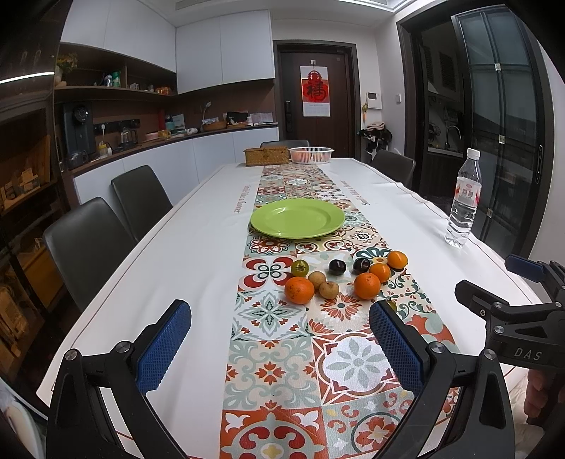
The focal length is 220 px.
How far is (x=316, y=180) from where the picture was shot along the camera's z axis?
2.769 feet

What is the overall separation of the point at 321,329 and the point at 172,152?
177.6cm

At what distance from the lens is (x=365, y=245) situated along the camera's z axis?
0.411 m

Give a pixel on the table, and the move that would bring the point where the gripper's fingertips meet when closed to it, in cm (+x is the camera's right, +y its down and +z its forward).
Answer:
[197, 226], offset (-21.5, -7.1, 41.0)

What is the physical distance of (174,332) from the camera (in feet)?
0.289

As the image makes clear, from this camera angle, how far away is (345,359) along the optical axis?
210mm

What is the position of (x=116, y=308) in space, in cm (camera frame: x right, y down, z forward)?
(-28.4, 11.9, 28.5)

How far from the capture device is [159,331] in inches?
3.03

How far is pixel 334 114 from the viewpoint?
7.414ft

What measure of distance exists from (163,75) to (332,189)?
2.115m

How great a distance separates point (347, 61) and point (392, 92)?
2.444 feet

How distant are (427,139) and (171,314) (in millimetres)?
2385

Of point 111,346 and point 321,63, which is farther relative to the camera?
point 321,63

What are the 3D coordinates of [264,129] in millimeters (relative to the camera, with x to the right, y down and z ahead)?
(-152, -1095, 1948)

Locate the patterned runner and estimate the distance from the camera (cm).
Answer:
[282,371], 20.5 cm

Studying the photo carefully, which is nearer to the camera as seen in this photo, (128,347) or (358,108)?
(128,347)

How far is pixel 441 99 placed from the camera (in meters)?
1.782

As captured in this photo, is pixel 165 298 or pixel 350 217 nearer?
pixel 165 298

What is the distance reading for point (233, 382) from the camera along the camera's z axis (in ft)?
0.632
